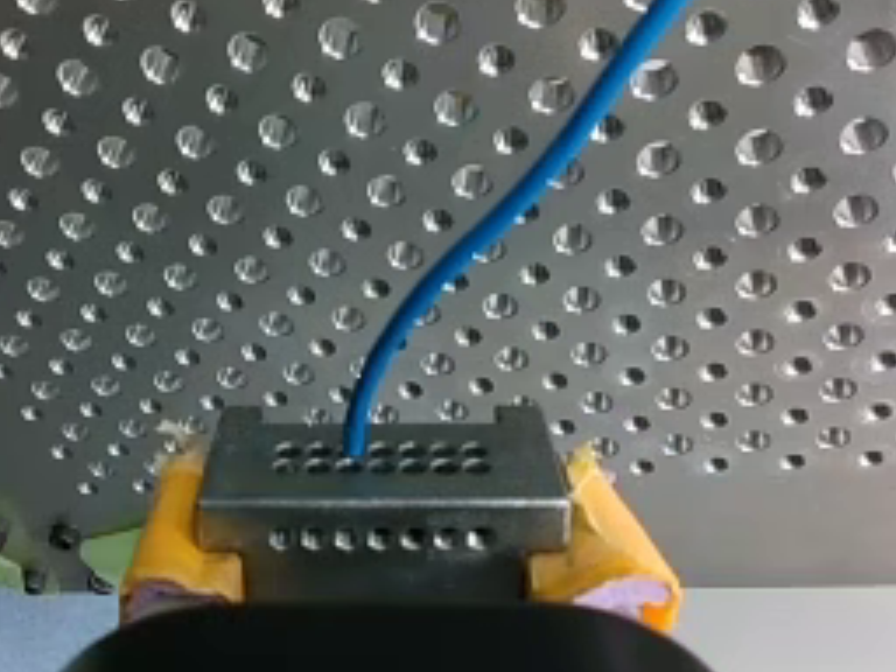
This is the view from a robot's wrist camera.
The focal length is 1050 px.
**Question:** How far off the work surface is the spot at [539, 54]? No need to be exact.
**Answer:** Approximately 0mm.

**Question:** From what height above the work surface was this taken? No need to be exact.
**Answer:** Approximately 186mm.

